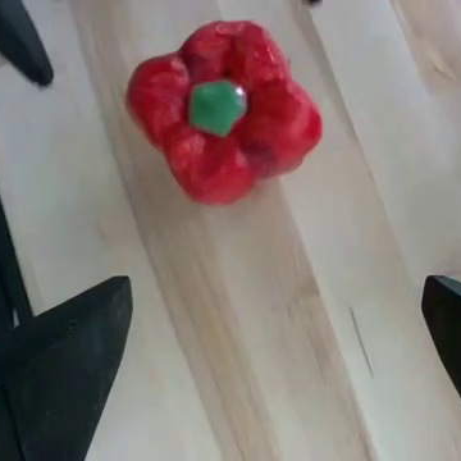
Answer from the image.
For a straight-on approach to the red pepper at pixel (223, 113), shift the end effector 0.8 inches to the left and 1.7 inches up.
